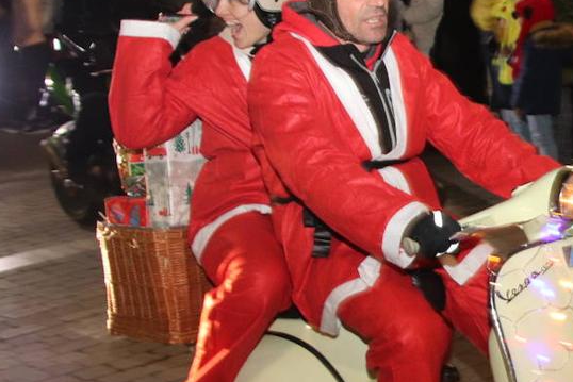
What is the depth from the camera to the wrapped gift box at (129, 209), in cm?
656.6
